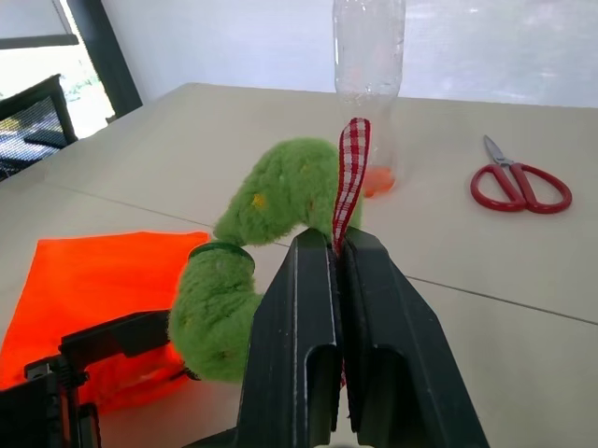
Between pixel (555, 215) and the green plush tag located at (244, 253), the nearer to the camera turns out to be the green plush tag located at (244, 253).
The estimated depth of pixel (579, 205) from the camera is 342 millimeters.
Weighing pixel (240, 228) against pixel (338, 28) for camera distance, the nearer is pixel (240, 228).
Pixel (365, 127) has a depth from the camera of 103 millimeters.
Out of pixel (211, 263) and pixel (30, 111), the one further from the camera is pixel (30, 111).
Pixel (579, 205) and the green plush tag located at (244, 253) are 355 millimeters apart.
